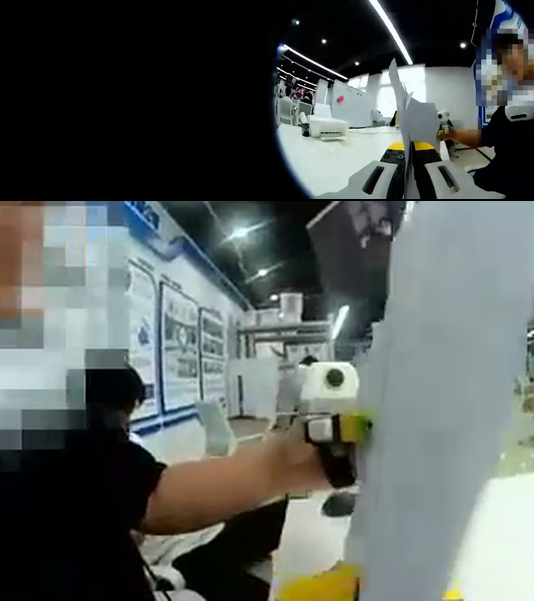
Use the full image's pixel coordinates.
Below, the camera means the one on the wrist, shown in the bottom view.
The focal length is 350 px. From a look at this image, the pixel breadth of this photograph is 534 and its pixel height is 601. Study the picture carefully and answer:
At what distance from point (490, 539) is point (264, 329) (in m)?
4.871

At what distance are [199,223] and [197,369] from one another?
154.3 centimetres

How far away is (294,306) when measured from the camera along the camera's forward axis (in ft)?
16.525

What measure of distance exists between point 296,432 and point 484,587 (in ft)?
0.984

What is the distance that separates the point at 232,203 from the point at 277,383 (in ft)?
7.782

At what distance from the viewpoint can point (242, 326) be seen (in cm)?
524.3

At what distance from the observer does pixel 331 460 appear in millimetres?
412

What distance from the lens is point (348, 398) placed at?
15.68 inches

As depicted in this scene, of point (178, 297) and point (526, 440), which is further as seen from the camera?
point (526, 440)

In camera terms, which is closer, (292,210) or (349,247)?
(349,247)

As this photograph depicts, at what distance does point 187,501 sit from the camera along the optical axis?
47.2cm

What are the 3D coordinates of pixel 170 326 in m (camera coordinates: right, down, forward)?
(-0.875, -0.641, 3.003)

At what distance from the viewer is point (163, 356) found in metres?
2.869

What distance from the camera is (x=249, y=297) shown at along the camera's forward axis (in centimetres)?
541.1

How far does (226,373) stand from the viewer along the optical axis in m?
4.705

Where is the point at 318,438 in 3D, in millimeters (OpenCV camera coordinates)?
(52, 38, 357)

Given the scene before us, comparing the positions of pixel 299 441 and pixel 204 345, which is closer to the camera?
pixel 299 441
